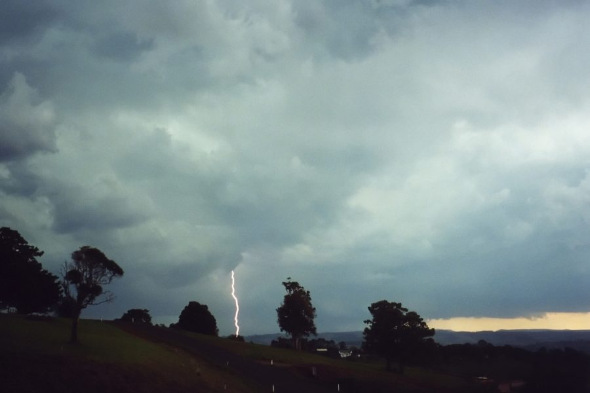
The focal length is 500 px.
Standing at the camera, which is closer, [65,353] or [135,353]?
[65,353]

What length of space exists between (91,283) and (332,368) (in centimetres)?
3378

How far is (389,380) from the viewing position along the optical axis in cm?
6600

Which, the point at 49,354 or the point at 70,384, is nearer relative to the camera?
the point at 70,384

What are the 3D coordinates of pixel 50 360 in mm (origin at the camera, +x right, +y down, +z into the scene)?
(-18800, 12642, 38531)

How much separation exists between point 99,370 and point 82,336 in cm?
2349

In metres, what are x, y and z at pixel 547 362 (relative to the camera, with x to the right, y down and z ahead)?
(23.45, 15.42, 46.44)

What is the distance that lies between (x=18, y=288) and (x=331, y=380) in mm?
48589

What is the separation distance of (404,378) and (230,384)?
1370 inches

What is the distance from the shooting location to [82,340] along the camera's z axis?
55.8 metres

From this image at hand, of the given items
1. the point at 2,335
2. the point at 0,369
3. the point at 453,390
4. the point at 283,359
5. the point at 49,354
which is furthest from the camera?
the point at 283,359

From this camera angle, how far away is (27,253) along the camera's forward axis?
3125 inches

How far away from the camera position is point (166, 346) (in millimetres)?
67312

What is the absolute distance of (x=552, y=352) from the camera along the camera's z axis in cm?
5728

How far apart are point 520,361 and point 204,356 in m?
38.7

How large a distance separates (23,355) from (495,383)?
4907cm

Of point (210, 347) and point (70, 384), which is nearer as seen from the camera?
point (70, 384)

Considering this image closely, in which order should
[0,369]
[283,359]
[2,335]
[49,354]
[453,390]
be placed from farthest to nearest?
[283,359], [453,390], [2,335], [49,354], [0,369]

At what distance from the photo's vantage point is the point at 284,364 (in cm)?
6938

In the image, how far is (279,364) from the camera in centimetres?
6881

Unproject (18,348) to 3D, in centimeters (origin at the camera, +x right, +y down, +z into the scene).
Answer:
(-2312, 1272, 4178)

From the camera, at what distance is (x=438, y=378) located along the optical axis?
7962cm

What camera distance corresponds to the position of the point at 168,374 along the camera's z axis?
44.5m
